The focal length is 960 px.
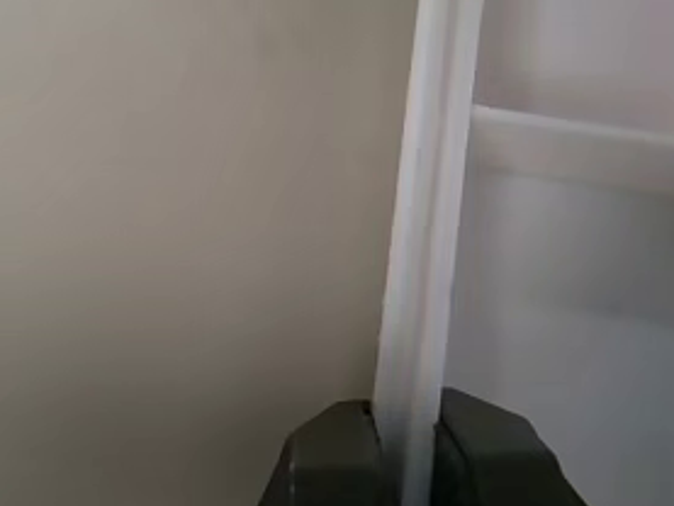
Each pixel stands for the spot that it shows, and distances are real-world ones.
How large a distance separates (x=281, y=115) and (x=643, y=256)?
4.4 centimetres

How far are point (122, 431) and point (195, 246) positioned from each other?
22 millimetres

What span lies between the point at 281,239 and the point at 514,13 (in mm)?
37

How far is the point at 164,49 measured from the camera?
0.359 ft

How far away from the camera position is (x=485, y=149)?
0.106 meters

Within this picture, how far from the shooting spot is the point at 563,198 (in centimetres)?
10.8

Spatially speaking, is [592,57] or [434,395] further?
[592,57]

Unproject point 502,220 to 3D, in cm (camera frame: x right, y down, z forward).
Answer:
(1.8, -0.4, 10.7)

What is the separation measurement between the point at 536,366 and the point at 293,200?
0.107 feet

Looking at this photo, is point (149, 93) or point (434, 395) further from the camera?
point (149, 93)

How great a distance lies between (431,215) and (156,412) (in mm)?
36

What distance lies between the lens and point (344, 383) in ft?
0.348

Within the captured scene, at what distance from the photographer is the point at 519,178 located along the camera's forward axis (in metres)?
0.108

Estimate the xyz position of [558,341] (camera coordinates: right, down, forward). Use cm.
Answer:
(2.4, 1.0, 10.6)

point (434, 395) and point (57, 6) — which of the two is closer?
point (434, 395)

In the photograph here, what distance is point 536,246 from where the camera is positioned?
4.21 inches

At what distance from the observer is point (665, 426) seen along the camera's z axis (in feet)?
0.347

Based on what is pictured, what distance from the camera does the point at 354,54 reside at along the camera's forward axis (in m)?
0.112

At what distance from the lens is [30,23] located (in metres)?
0.108

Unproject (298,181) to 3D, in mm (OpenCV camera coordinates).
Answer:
(-4, -8, 109)
